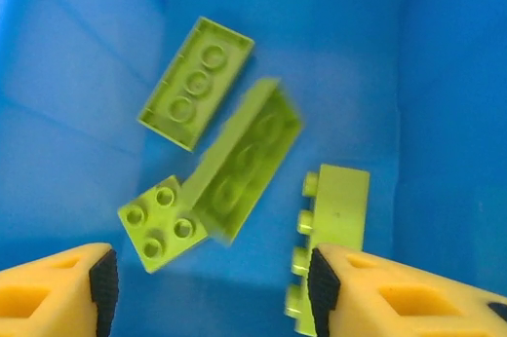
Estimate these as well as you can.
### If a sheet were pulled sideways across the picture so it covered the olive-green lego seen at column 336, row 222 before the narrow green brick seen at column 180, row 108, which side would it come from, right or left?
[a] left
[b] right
[b] right

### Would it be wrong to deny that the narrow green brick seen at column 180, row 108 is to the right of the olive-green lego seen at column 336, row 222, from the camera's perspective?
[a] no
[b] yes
[a] no

